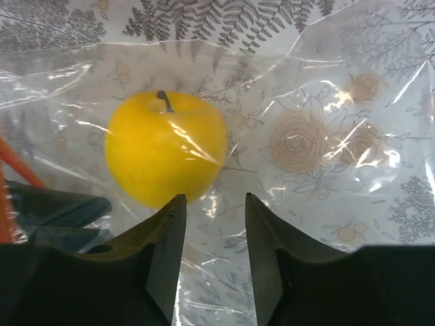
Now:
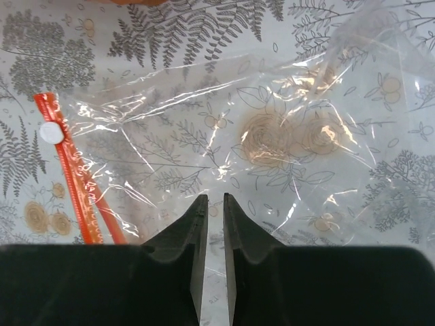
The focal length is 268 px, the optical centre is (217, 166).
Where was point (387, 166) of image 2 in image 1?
[419, 182]
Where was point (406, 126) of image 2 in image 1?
out of view
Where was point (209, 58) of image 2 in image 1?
[245, 51]
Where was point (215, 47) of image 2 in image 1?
[253, 40]
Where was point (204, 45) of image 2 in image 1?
[241, 36]
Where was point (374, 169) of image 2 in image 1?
[405, 183]
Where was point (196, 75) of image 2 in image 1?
[227, 68]
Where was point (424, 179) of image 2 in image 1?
out of view
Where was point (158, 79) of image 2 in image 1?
[182, 68]
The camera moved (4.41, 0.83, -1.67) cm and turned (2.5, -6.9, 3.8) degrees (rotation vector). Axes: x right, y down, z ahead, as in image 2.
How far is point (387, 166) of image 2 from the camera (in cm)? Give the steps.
In image 1: (419, 182)
Lens distortion: small
With the camera's turn undone = (419, 182) rotated by (-2.5, 6.9, -3.8) degrees = (477, 180)
Disparity in x = 477 - 387 = 90 px
Pixels from centre = 477 - 217 = 260 px
Depth = (focal length * move right - pixels from centre * move ahead) / disparity = (268 * 4.41 - 260 * (-1.67)) / 90 = (1181.88 - (-434.2)) / 90 = 1616.08 / 90 = 18.0 cm
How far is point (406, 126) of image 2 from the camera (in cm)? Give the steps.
In image 1: out of view, so can't triangulate
Estimated depth ≈ 17.2 cm
